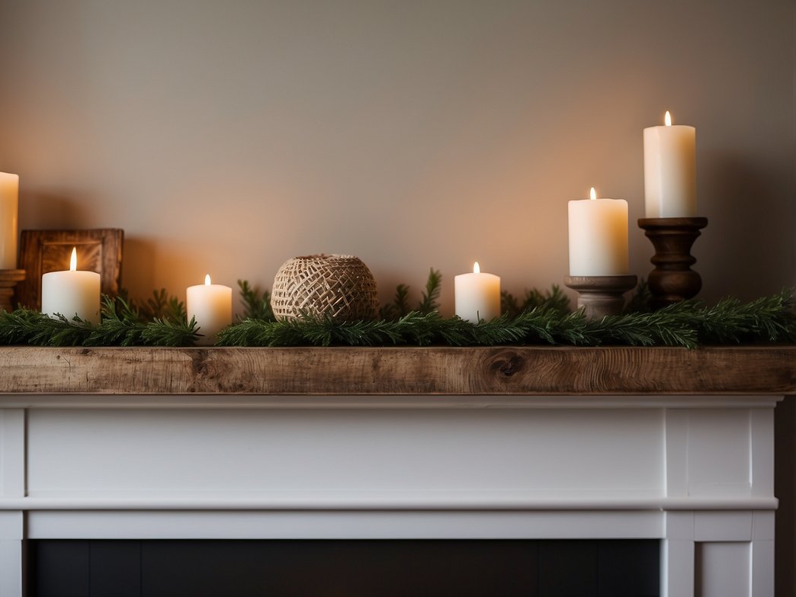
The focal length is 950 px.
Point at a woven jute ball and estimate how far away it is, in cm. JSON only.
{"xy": [324, 289], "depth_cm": 127.6}
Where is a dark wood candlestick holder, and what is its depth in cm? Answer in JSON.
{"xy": [673, 258], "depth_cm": 138.1}
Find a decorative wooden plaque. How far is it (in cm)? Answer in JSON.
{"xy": [58, 258], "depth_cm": 144.2}
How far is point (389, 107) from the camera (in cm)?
147.9
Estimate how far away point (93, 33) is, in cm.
147.1
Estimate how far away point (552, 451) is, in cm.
134.6
